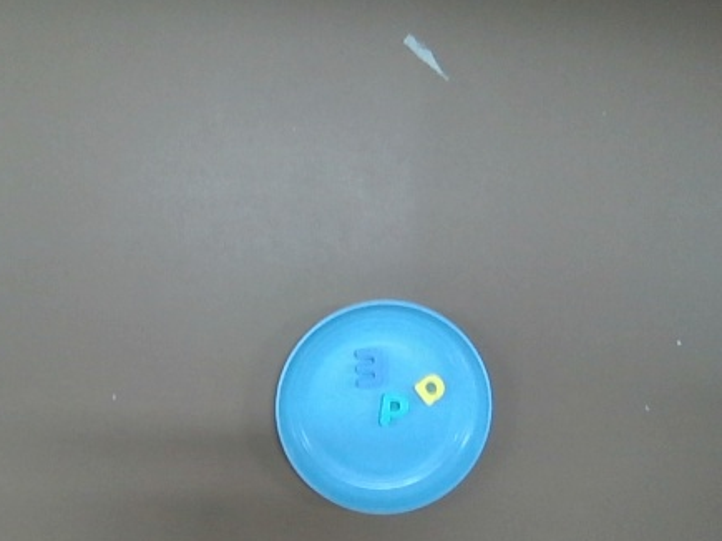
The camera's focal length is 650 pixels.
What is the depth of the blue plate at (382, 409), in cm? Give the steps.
True size ~ 19.7 cm
Edges: (276, 407), (492, 407)
Apparent size = 492 - 276 = 216 px
Depth = focal length * true size / apparent size = 650 * 19.7 / 216 = 59.3 cm
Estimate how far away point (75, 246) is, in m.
0.60
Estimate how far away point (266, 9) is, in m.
0.58
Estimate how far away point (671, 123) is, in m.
0.59
